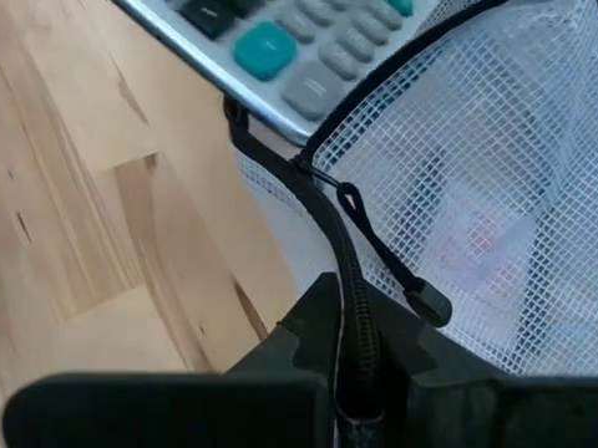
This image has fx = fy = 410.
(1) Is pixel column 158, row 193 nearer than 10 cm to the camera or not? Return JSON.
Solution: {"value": false}
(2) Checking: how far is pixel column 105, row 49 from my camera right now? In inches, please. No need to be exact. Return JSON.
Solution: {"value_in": 11}
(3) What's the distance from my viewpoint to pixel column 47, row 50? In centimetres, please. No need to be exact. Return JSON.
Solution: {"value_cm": 26}
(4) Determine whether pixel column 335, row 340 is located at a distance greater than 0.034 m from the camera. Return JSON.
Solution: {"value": true}
